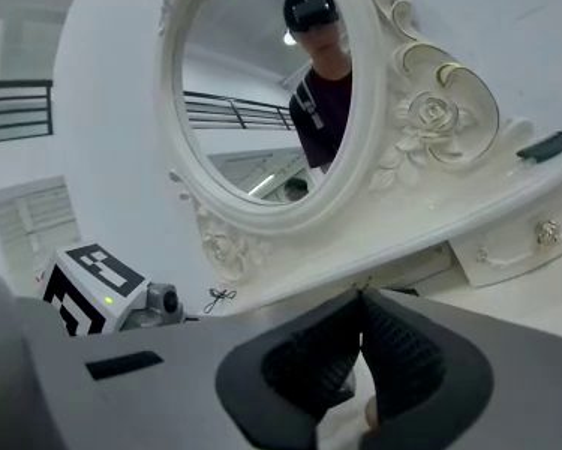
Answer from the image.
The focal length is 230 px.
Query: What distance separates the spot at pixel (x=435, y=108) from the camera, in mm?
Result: 214 mm.
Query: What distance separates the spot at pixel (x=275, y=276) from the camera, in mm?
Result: 465 mm.
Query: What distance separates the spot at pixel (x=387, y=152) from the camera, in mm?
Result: 285 mm.
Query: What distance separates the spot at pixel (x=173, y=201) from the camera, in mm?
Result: 701 mm.
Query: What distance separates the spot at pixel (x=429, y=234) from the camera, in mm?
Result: 179 mm.
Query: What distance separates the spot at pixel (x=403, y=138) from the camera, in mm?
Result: 263 mm.
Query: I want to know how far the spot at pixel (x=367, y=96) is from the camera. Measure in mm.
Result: 263 mm.
